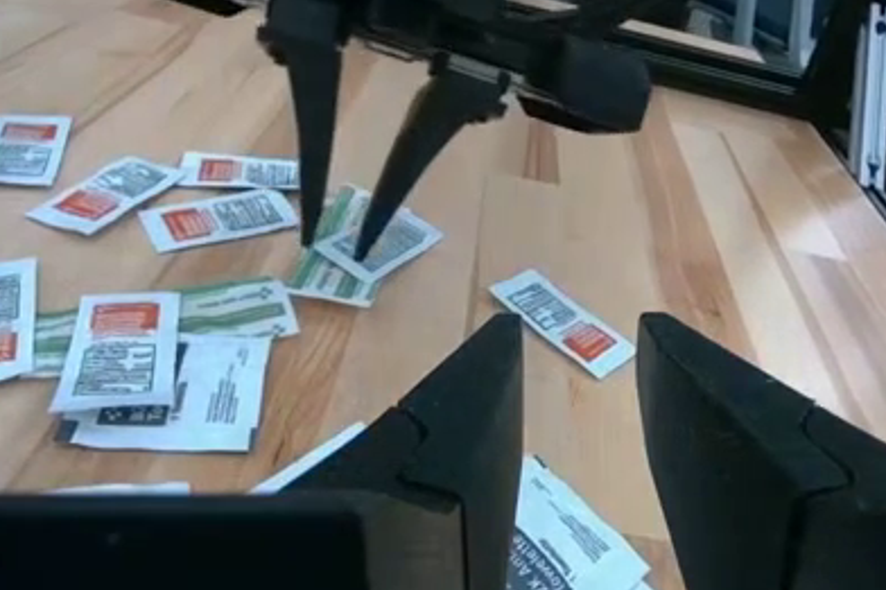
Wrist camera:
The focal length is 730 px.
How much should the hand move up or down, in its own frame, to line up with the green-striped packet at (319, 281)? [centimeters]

Down by 7.1 cm

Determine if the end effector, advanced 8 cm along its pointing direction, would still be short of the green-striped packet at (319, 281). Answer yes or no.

Yes

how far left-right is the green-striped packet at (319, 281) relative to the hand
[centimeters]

Left by 9.3 cm

